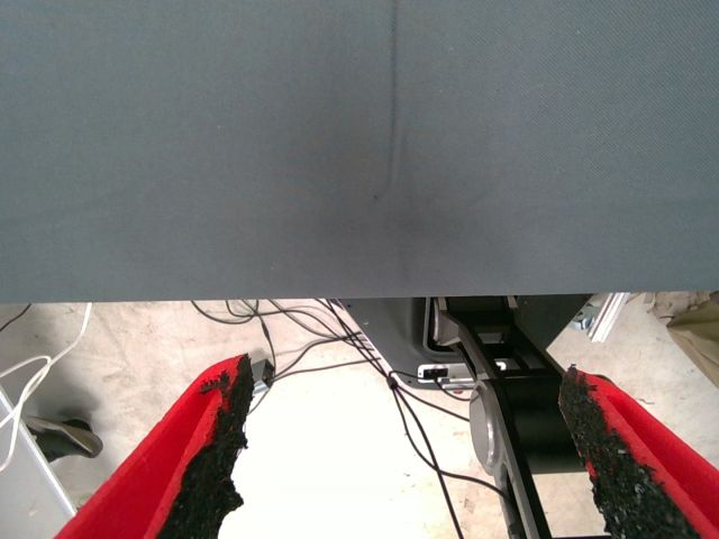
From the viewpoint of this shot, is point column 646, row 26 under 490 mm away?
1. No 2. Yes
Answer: 2
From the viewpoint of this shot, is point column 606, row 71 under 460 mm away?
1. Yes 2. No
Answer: 1
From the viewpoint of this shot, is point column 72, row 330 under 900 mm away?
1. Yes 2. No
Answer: 2
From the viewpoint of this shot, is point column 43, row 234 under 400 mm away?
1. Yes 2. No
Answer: 1
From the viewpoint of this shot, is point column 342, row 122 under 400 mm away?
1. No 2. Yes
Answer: 2
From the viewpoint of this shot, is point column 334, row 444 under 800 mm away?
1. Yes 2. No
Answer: 2
